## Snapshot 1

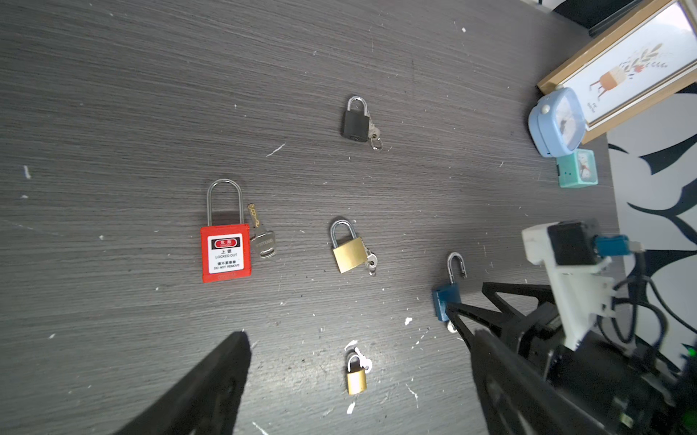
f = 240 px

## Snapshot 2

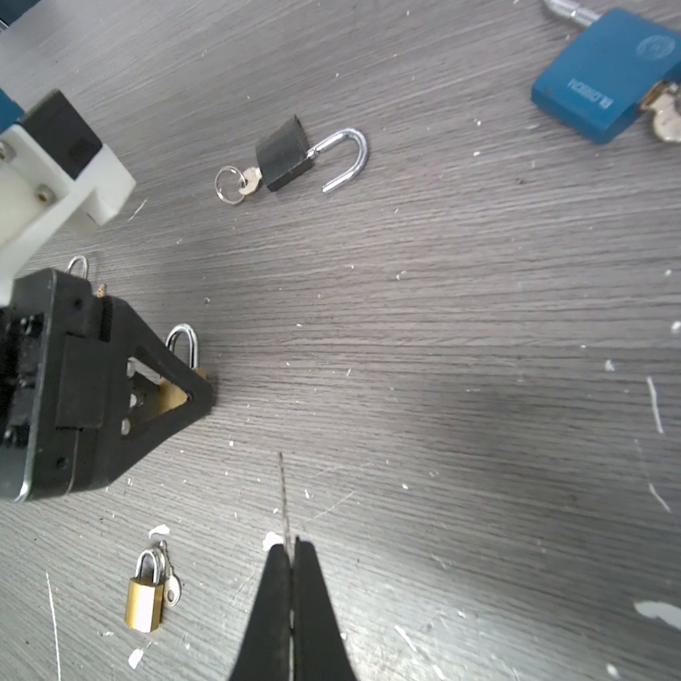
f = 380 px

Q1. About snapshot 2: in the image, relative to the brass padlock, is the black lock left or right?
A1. Right.

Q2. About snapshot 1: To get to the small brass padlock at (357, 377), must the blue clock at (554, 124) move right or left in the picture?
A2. Left.

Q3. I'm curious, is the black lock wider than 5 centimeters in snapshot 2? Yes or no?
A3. No.

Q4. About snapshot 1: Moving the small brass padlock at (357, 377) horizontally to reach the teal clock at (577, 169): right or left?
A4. Right.

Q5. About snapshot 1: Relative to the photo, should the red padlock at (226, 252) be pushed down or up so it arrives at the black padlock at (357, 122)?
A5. Up.

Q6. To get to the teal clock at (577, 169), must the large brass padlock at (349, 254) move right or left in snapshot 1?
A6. Right.

